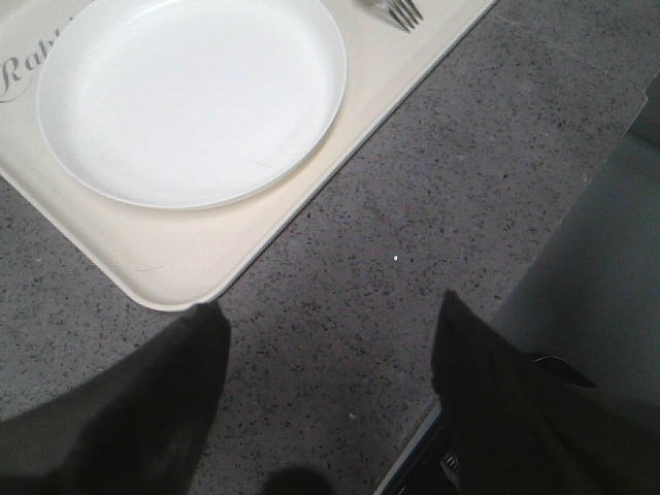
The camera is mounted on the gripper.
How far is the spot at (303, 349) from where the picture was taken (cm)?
25.5 cm
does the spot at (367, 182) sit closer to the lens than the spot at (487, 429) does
no
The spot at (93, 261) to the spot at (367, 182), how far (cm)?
15.4 cm
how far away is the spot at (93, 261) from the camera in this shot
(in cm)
26.5 cm
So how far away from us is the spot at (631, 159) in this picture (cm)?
29.6 cm
